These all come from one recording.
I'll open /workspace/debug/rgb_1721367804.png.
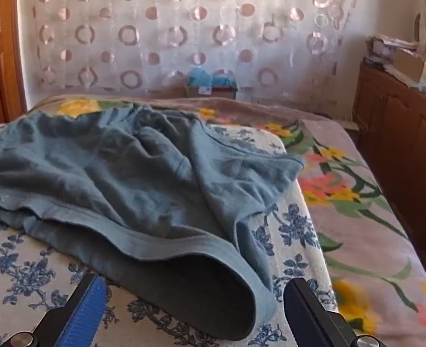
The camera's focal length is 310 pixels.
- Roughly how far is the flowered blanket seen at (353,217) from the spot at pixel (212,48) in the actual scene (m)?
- ~1.58 m.
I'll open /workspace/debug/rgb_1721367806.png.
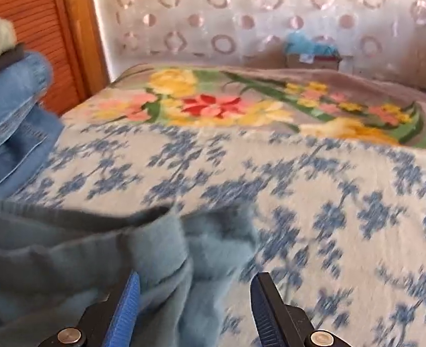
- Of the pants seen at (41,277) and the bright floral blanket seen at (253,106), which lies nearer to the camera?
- The pants.
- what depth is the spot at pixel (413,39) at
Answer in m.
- ~1.45 m.
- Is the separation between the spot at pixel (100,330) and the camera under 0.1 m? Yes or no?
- Yes.
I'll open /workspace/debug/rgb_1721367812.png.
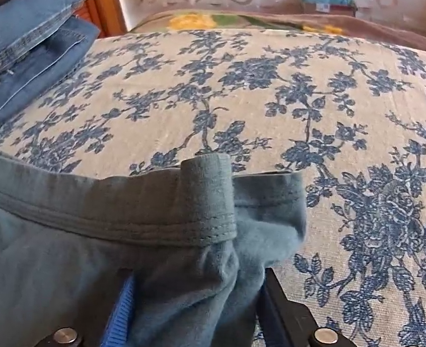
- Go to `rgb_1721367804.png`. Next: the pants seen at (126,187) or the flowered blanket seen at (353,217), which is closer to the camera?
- The pants.
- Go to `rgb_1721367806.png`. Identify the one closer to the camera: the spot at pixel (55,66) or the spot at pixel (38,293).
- The spot at pixel (38,293).
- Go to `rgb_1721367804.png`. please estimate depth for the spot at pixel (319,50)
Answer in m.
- ~1.87 m.
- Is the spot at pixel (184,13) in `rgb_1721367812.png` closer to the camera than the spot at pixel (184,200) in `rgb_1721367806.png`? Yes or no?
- No.
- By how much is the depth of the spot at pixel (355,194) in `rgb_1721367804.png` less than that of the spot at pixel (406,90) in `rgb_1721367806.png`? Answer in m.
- 0.24 m.
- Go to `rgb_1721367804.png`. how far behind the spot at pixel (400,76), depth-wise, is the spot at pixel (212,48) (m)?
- ~0.50 m.
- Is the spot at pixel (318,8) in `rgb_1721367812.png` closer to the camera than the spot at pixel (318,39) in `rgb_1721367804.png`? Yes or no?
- Yes.
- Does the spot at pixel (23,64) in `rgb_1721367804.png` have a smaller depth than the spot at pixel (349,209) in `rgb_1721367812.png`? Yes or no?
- No.
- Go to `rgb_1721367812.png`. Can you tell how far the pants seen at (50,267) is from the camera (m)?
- ~0.13 m.
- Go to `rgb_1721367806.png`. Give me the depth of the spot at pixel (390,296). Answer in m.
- ~0.16 m.
